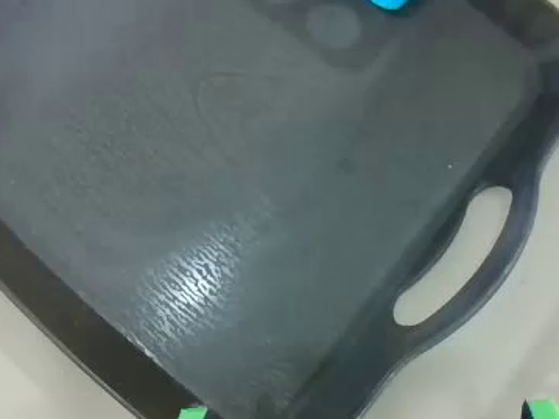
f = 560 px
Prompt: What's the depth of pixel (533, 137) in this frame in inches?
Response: about 10.3 inches

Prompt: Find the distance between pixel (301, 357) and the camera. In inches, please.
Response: about 9.9 inches

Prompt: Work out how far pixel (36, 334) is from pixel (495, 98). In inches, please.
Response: about 10.3 inches

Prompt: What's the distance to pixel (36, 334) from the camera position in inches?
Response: about 10.0 inches

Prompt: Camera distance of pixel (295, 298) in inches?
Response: about 10.1 inches

